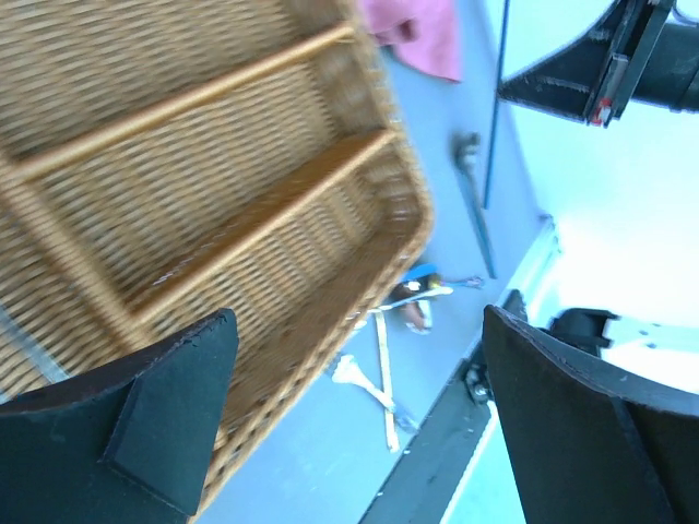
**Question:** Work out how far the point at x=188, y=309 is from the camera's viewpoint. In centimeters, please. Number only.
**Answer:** 28.6

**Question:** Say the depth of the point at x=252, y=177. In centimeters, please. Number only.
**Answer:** 32.5

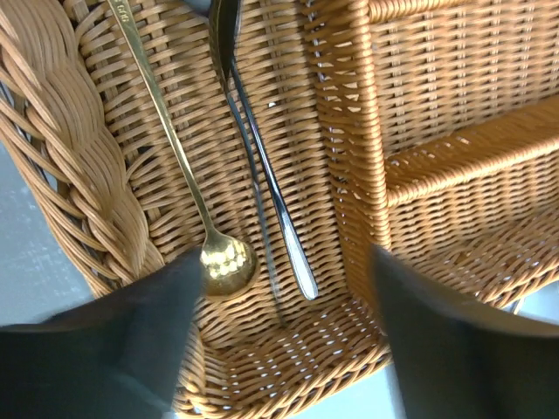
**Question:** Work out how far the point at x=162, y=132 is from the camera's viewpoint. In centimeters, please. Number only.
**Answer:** 16.9

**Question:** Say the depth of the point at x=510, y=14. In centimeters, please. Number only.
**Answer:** 21.5

